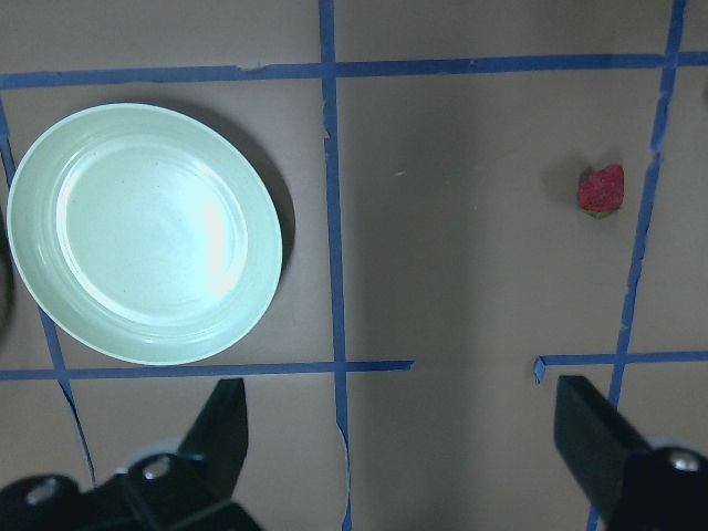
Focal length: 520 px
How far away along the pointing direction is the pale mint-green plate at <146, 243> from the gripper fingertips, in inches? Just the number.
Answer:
9.4
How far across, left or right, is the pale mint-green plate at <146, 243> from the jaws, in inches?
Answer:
left: 7.2
